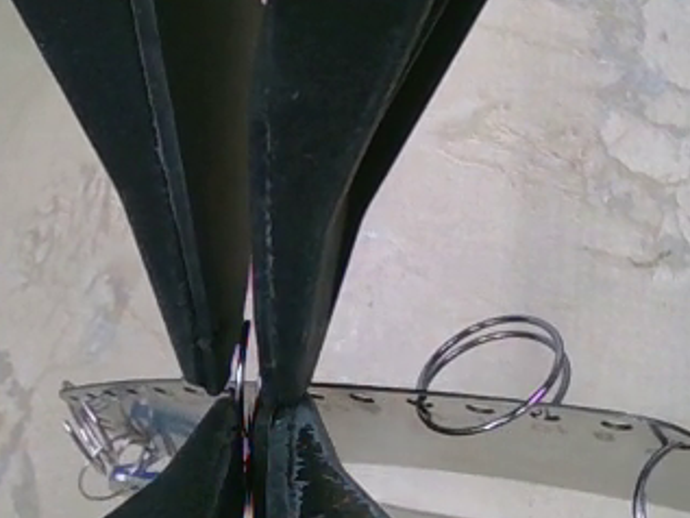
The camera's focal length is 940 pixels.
Prompt: Tell me the distance from the viewpoint to pixel <538, 75>. (in millimeters)
Response: 426

Prompt: Please give distance of pixel <488, 22> from pixel <305, 292>. (in millimeters)
Response: 363

Prompt: what depth is pixel <183, 336> at
(in millimeters)
Response: 125

Prompt: Work out how far pixel <516, 251> is from the camera's viewpoint. (in millimeters)
Response: 390

Prompt: Which of pixel <366, 107> and pixel <488, 22> is the camera farther from?
Response: pixel <488, 22>

Prompt: Please determine how far apart pixel <183, 336> and pixel <538, 75> are. (in millimeters)
Response: 333

